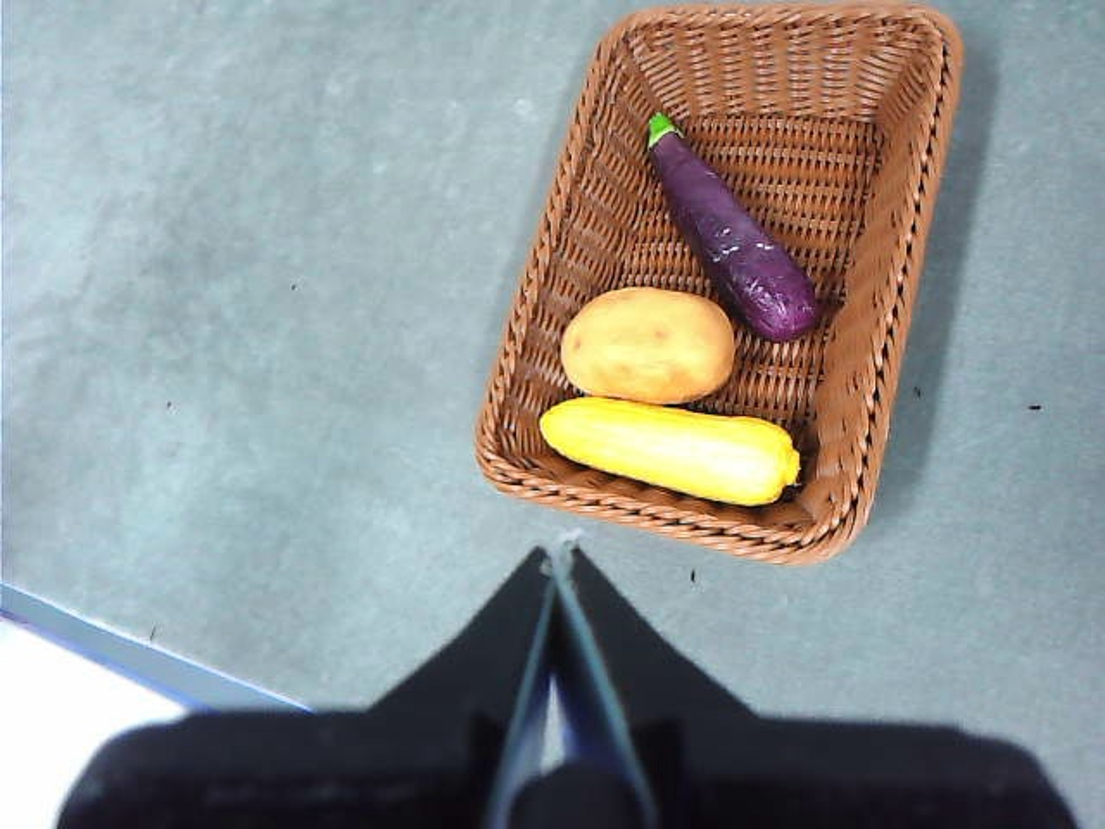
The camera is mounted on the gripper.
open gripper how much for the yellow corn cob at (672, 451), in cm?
About 4.0 cm, judging by the image.

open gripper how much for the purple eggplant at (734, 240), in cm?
About 3.3 cm, judging by the image.

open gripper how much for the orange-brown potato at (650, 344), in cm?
About 5.6 cm, judging by the image.

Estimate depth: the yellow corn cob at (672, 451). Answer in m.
Estimated at 0.377 m.

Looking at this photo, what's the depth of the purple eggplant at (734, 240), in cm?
Around 40.1 cm.

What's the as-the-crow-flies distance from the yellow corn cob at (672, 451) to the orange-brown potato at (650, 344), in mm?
Close to 53 mm.

